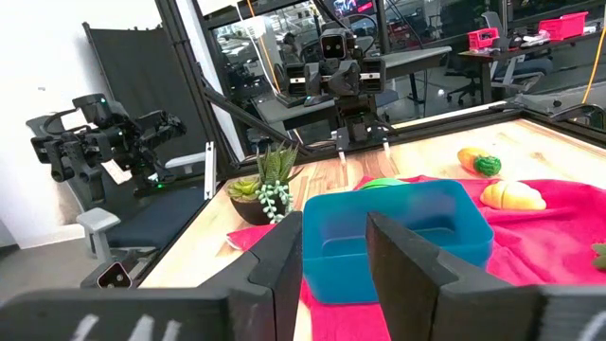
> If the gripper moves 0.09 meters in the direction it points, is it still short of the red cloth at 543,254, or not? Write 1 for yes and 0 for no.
1
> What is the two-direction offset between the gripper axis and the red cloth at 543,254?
right 0.226 meters, down 0.131 meters
